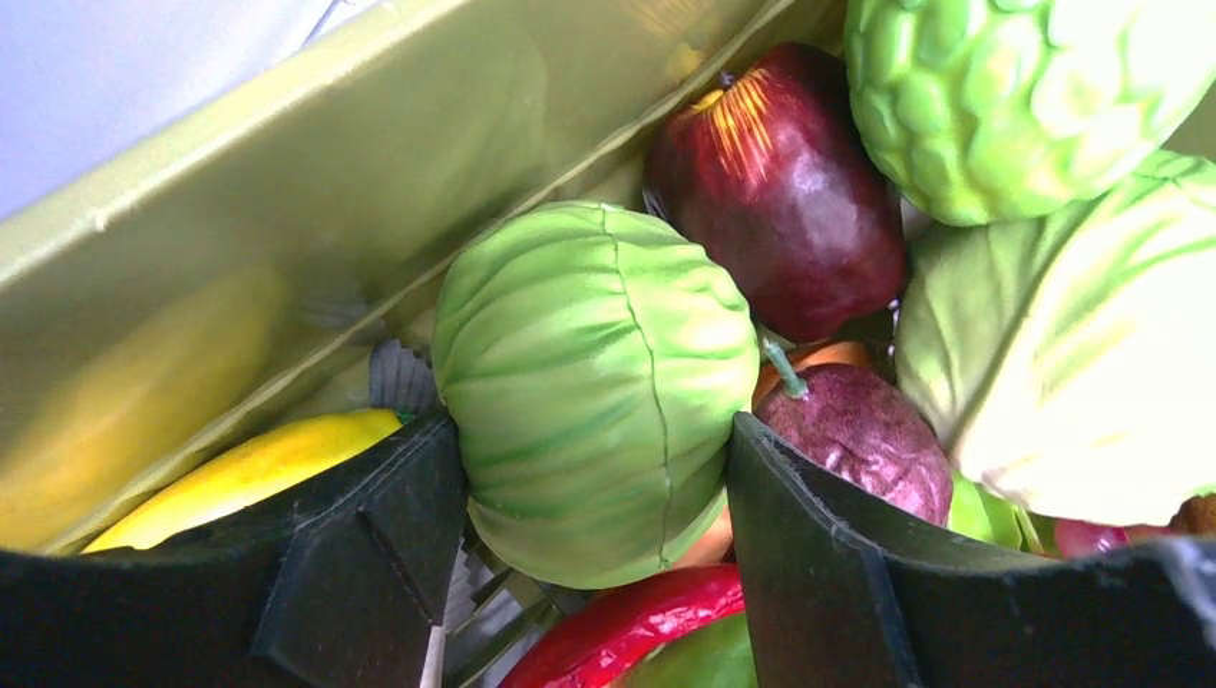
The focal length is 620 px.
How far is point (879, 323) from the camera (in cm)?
19.0
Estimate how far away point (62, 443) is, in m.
0.10
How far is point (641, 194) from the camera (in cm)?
20.1
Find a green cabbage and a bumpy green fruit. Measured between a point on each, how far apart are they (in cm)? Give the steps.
Green cabbage: at (595, 357), depth: about 11.5 cm
Bumpy green fruit: at (1003, 88), depth: about 11.4 cm
Gap across the image: about 9.0 cm
Depth gap = 11.5 - 11.4 = 0.1 cm
Total distance = sqrt(gap across the image^2 + depth gap^2) = sqrt(9.0^2 + 0.1^2) = 9.0 cm
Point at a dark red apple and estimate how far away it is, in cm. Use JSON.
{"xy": [782, 187], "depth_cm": 15.6}
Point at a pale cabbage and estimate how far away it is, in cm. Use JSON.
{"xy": [1061, 357], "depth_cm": 13.9}
